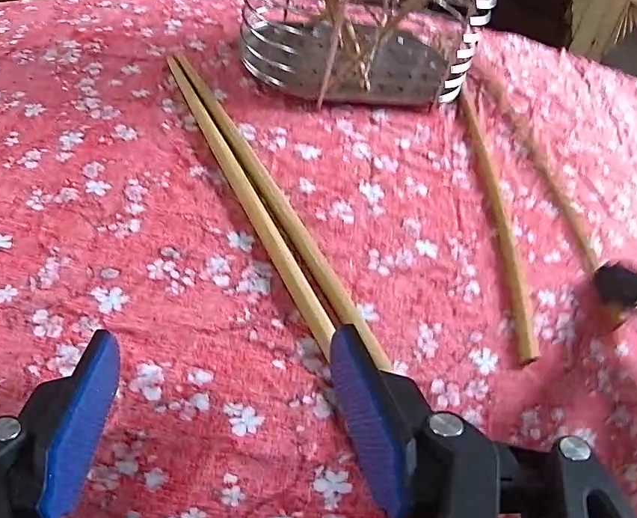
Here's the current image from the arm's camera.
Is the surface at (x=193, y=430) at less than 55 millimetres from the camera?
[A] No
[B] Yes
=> A
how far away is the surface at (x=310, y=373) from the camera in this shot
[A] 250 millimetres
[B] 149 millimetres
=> B
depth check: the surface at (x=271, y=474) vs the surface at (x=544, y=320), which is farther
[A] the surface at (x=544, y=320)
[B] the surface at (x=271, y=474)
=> A
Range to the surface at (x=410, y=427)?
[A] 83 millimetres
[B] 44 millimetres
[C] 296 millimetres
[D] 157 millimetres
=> A
